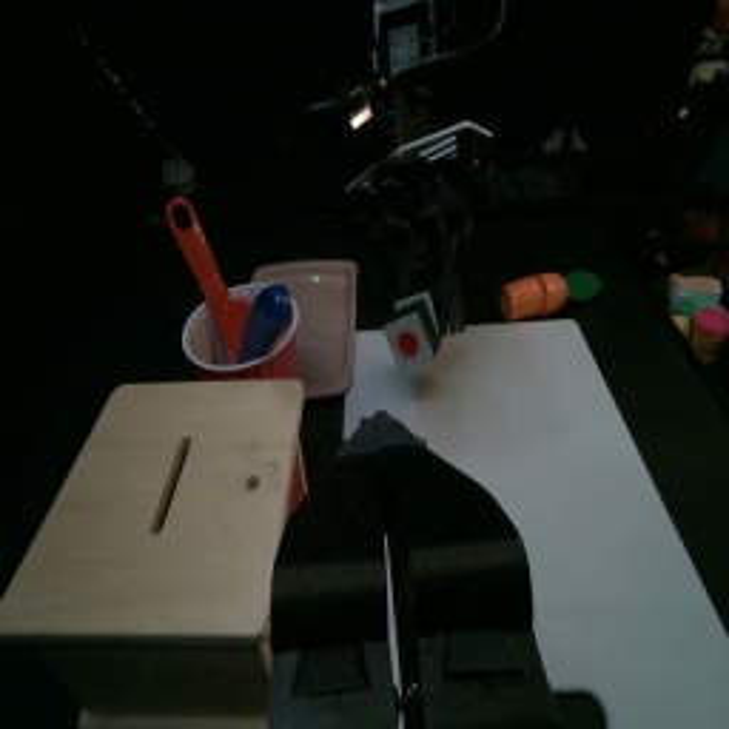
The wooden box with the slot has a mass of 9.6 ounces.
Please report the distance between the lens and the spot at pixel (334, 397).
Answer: 45.6 centimetres.
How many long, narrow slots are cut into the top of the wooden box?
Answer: One slot
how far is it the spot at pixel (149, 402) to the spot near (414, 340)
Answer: 21.1 centimetres.
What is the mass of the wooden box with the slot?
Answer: 9.6 ounces
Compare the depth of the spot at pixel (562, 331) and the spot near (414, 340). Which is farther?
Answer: The spot at pixel (562, 331).
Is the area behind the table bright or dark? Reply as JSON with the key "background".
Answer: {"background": "dark"}
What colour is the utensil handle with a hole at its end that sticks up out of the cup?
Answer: The handle is red-orange.
